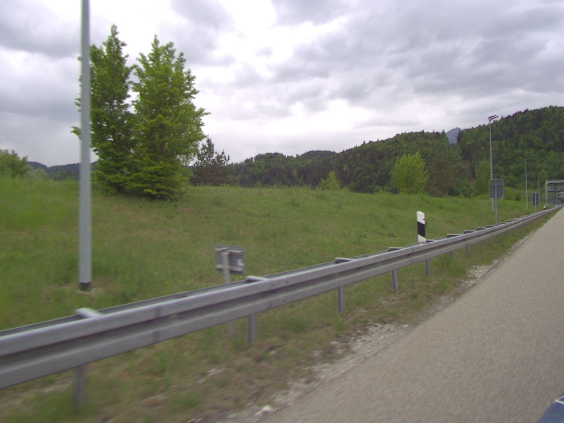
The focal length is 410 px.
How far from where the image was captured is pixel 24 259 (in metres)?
6.79

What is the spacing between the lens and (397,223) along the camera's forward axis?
19.8 meters

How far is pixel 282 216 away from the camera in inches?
647

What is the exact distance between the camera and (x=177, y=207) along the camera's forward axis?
14.3 metres

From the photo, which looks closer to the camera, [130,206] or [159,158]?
[130,206]

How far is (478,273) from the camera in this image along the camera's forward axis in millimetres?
9191

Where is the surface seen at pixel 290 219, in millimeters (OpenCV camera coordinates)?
(292, 294, 16198)

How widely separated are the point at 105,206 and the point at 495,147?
4579 centimetres

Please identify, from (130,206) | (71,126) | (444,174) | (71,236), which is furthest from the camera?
(444,174)

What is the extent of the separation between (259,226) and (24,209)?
7.13 meters

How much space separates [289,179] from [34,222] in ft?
49.3

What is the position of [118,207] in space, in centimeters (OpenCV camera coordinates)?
(-524, -11, 1266)

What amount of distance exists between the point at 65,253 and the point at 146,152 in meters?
8.05

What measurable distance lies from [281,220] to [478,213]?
28.4 m

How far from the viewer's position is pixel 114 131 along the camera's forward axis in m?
14.3

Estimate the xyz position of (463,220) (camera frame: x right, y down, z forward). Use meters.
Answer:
(12.77, 0.59, 30.63)

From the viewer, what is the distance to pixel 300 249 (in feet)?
38.4

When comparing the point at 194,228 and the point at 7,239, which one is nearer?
the point at 7,239

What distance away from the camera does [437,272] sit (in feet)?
30.4

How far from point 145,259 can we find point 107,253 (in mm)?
876

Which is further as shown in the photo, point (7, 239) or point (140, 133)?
point (140, 133)

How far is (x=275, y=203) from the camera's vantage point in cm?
1847

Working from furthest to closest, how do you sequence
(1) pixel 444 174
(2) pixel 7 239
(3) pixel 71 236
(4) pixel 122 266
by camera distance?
(1) pixel 444 174
(3) pixel 71 236
(2) pixel 7 239
(4) pixel 122 266
